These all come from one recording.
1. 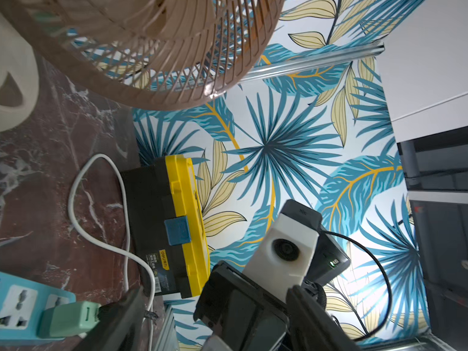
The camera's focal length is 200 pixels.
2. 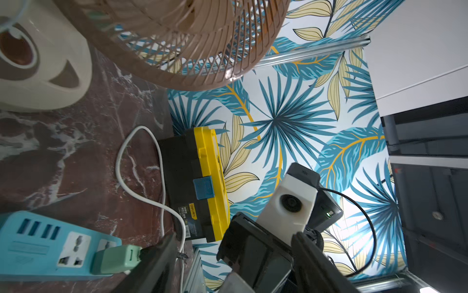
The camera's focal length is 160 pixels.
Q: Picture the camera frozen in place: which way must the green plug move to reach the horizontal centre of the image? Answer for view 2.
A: Right
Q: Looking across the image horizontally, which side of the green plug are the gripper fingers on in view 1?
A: Right
